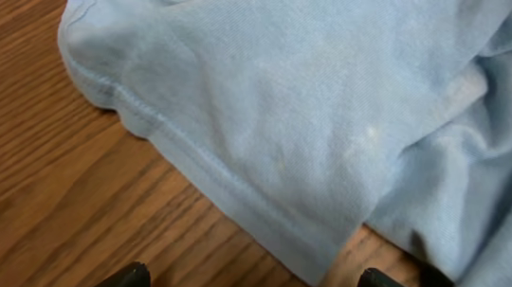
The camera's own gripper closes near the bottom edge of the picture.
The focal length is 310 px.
Gripper needs to go left or right to reach the pale blue cloth at <344, 113>? Answer: right
Would a 0.7 in advance of the TCP along its approach vector fall short of the pale blue cloth at <344, 113>? True or false? Answer: true
